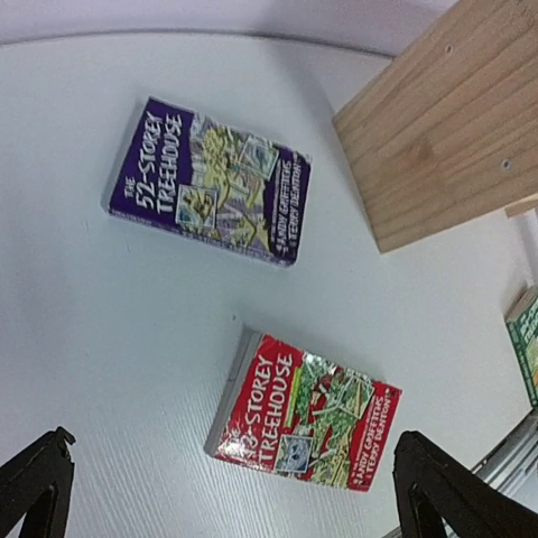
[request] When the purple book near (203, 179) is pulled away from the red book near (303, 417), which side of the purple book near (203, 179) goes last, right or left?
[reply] right
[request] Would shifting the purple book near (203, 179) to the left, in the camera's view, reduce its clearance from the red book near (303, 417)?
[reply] no
